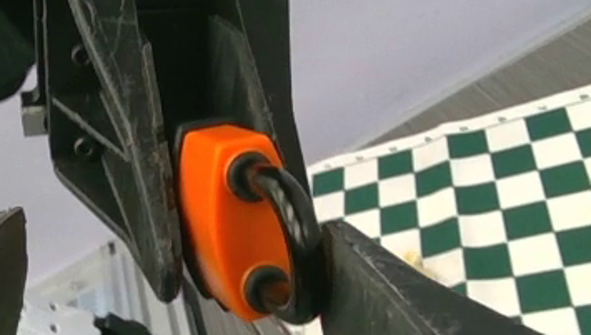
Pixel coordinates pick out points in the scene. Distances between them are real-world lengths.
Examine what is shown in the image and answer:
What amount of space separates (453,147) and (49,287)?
507 millimetres

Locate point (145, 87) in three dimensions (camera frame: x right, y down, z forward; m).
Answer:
(-0.038, -0.020, 0.178)

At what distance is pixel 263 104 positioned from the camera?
18.8 centimetres

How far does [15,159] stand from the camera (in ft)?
2.545

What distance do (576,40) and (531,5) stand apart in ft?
0.326

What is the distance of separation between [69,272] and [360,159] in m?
0.386

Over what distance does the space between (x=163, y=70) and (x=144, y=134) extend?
1.81 inches

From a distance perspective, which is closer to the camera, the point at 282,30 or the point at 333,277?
the point at 333,277

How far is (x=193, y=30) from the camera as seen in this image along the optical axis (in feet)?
0.706

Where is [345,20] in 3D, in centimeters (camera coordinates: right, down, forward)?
(5.2, -16.2, 80.9)

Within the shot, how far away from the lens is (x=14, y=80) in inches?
12.95

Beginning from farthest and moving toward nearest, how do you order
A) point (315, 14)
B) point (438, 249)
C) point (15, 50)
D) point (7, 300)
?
point (315, 14), point (438, 249), point (15, 50), point (7, 300)

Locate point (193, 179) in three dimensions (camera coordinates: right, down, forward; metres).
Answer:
(-0.024, 0.003, 0.168)

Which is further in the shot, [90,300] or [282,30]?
[90,300]

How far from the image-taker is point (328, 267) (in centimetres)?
14.0

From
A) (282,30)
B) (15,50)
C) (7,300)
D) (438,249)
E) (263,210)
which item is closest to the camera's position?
(7,300)

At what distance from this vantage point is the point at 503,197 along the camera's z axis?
2.242ft

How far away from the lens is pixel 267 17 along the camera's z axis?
0.197 metres

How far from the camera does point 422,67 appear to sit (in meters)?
0.872

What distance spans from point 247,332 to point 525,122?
33.6cm

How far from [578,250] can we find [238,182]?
519 millimetres

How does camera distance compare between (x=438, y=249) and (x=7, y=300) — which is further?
(x=438, y=249)

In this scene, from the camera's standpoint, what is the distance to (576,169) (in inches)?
26.50
